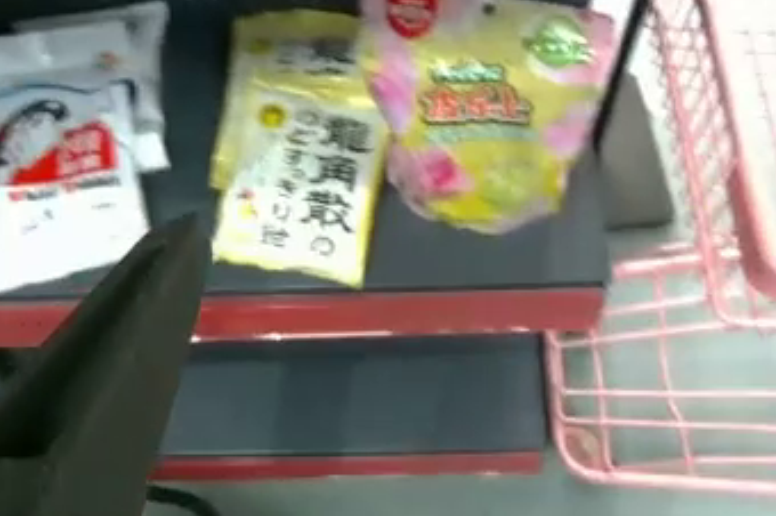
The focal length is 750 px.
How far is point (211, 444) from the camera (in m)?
0.993
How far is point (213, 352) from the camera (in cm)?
103.3
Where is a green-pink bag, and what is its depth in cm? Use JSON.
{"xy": [485, 94], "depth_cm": 53.4}
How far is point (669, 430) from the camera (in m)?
1.067
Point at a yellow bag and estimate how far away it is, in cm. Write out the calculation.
Position in the image: (300, 142)
Edges: (235, 170), (374, 196)
Apparent span = √((374 - 235)² + (196 - 170)²) = 141 px
Actual span ≈ 12.2 cm
Depth = focal length × actual span / apparent span = 750 × 12.2 / 141 = 64.9 cm
